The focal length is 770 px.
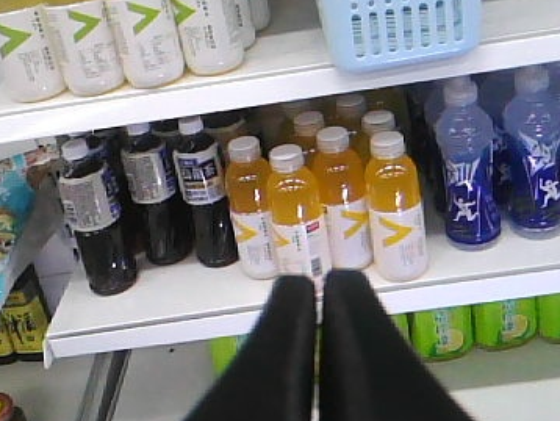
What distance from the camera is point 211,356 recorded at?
1178 mm

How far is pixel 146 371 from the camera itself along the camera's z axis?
1.285 metres

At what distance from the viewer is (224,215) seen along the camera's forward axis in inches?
39.85

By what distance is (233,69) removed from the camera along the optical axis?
2.741ft

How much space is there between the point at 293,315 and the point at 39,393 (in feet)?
4.179

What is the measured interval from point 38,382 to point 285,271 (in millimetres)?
570

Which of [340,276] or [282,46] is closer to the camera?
[340,276]

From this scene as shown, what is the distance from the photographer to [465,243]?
985 mm

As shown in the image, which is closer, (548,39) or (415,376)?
(415,376)

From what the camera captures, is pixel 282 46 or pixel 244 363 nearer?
pixel 244 363

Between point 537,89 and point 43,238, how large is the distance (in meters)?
0.731

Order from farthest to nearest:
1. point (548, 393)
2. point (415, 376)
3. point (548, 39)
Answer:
point (548, 393) → point (548, 39) → point (415, 376)

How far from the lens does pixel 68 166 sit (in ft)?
3.224

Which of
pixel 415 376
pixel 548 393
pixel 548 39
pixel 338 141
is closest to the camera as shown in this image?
pixel 415 376

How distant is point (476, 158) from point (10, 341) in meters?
0.862

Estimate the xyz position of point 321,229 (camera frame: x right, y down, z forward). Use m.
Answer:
(0.049, 0.023, 0.927)

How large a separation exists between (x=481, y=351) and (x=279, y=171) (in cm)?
50.2

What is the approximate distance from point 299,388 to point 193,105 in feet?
2.484

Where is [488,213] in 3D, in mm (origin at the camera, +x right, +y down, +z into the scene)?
(263, 5, 966)

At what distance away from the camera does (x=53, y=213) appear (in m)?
1.175

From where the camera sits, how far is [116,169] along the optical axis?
103.2cm

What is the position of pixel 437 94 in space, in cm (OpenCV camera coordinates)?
(19.7, -14.5, 95.3)

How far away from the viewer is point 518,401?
1101 mm
